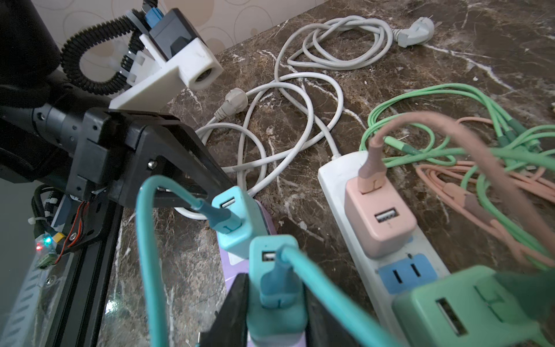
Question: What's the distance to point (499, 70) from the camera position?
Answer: 230 mm.

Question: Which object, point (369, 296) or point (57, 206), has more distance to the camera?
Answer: Point (57, 206).

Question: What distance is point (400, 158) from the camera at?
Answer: 198 mm.

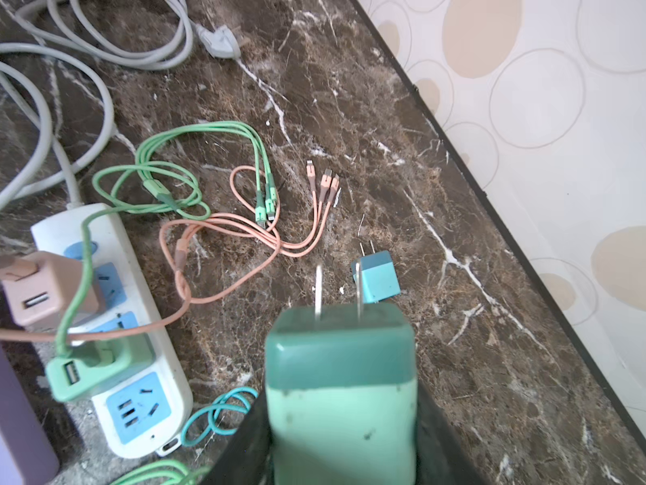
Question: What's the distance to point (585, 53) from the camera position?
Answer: 252 mm.

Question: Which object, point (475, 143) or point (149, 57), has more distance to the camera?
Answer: Point (475, 143).

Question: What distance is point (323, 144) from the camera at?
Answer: 342 mm.

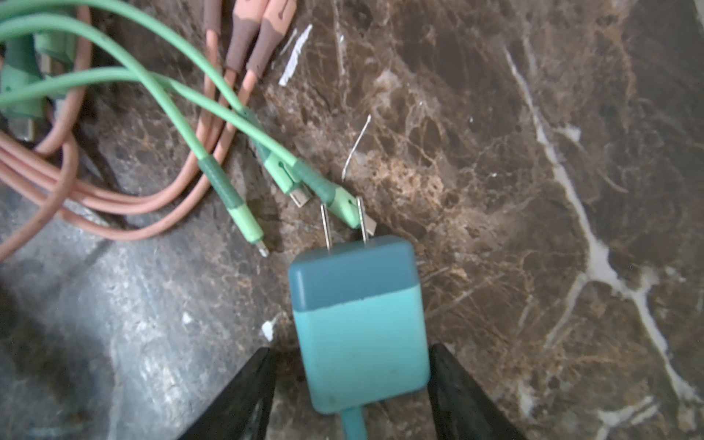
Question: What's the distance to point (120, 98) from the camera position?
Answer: 93 mm.

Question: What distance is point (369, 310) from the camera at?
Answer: 75 mm.

